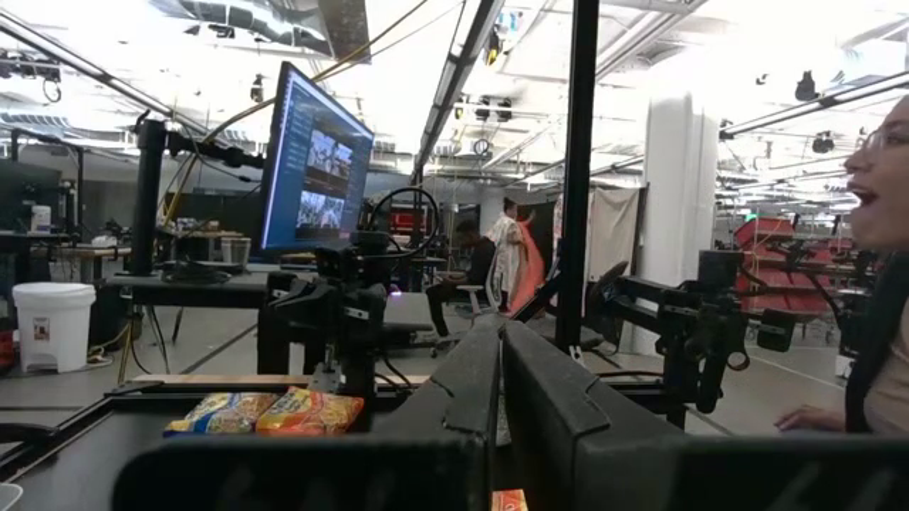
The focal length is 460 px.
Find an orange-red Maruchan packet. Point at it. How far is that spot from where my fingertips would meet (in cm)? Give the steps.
Where the fingertips would meet: at (501, 340), depth ≈ 11.0 cm
Orange-red Maruchan packet: at (310, 413), depth ≈ 63.5 cm
Ahead = object depth - fingertip depth = 63.5 - 11.0 = 52.5 cm
Right of the fingertips ≈ -21.5 cm
Down from the fingertips ≈ 19.4 cm
Distance = sqrt(ahead^2 + right^2 + down^2) = sqrt(52.5^2 + (-21.5)^2 + 19.4^2) = 60.0 cm
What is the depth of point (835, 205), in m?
4.723
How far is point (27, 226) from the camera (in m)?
3.604
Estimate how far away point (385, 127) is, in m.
4.976
